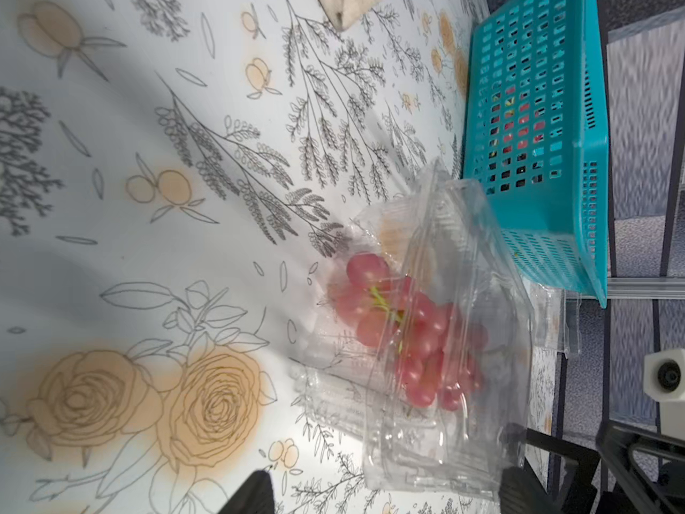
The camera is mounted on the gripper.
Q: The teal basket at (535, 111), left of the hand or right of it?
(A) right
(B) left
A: A
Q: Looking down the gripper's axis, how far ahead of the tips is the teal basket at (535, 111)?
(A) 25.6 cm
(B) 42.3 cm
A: A
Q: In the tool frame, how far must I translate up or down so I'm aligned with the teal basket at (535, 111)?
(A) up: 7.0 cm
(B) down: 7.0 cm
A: A
